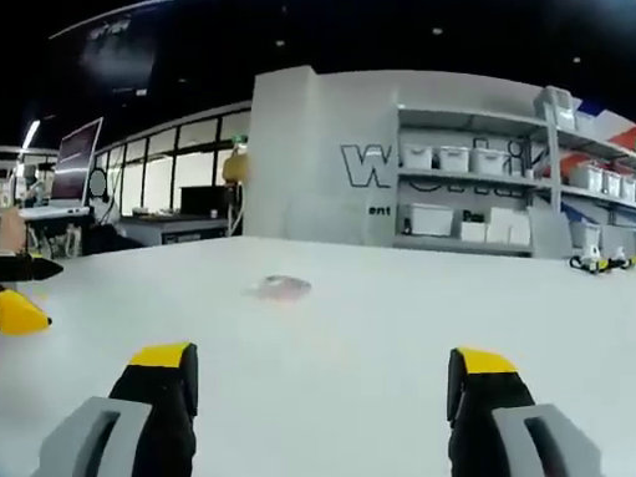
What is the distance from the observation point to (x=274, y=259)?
0.76 meters

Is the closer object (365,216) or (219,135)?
(365,216)

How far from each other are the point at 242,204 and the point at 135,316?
2649 millimetres

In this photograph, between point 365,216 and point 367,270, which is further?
point 365,216

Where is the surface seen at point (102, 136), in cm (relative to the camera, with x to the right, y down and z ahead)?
(-455.5, -210.4, 385.2)

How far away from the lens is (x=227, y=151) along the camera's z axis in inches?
147.52

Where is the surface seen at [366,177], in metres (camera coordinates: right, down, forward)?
(0.518, -0.647, 2.723)

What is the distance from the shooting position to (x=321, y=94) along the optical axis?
2.75m

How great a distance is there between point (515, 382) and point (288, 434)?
140 mm

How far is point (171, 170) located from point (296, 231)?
148.02 inches

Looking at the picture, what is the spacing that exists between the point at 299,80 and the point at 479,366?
317.4 cm

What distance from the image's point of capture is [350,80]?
2.66 m

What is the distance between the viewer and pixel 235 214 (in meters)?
2.86

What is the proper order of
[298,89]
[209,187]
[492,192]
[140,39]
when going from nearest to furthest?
[140,39], [492,192], [298,89], [209,187]

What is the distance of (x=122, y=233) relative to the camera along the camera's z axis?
6.306 ft

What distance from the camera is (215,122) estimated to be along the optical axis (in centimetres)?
377.8

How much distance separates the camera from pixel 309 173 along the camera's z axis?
2.74 meters

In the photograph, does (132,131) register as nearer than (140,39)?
No

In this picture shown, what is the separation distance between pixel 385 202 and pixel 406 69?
1611 mm

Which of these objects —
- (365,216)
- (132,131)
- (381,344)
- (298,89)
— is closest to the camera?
(381,344)

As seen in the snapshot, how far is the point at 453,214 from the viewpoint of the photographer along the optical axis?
2.49 m

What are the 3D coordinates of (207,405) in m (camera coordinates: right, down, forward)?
(-0.082, 0.125, 0.155)

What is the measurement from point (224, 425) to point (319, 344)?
150 mm
